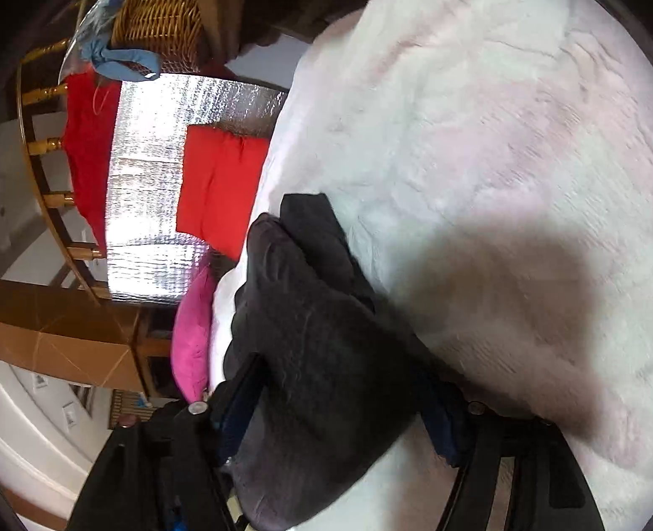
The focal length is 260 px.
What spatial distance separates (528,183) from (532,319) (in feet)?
0.160

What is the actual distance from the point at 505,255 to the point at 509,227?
0.41 inches

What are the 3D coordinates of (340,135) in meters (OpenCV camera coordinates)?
(0.011, -0.109, 0.198)

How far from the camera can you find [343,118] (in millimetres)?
197

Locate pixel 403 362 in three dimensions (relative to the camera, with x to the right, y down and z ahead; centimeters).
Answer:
(3.1, 3.9, 9.6)

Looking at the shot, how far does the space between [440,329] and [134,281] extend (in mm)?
1224

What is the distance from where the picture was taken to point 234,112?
2.516 feet

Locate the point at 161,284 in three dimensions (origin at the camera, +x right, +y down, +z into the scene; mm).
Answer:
(-737, 73, 988)

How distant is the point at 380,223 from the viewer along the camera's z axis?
0.465 ft

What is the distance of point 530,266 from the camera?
6.8 cm

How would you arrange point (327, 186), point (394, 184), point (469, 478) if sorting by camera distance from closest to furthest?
point (469, 478), point (394, 184), point (327, 186)

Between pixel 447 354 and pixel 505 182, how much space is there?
0.074 meters

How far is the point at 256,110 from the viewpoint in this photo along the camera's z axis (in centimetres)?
79.0

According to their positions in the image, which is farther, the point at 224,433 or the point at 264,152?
the point at 264,152

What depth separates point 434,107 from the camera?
0.363 feet

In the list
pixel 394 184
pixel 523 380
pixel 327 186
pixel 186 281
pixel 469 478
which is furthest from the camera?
pixel 186 281

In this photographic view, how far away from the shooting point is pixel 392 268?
13.1cm

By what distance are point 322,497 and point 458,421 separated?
0.078 meters

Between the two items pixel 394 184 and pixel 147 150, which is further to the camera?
pixel 147 150

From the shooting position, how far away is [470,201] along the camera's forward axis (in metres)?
0.092

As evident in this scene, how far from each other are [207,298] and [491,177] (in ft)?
2.678

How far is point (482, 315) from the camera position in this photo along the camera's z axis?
0.272 feet
